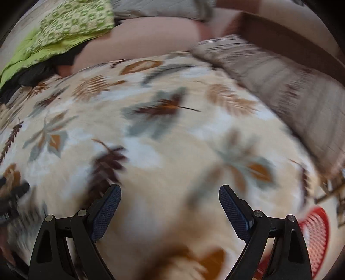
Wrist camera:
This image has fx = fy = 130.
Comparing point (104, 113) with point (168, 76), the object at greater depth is point (168, 76).
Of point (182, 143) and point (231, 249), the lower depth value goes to point (231, 249).
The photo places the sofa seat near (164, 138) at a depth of twenty-one centimetres.
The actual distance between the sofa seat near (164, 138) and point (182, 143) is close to three centimetres.
